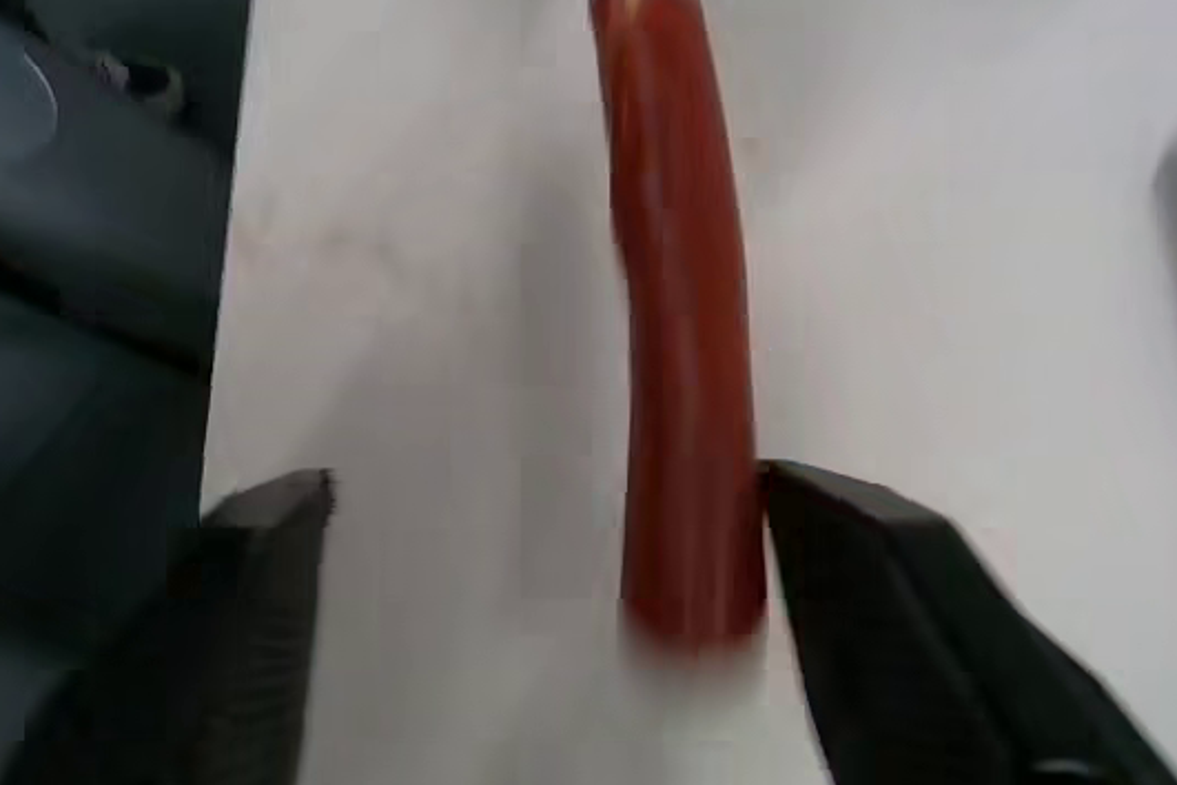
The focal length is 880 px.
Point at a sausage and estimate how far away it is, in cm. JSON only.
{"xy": [694, 582], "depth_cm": 9.2}
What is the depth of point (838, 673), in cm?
7.9
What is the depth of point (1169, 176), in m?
0.170
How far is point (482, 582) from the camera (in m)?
0.147
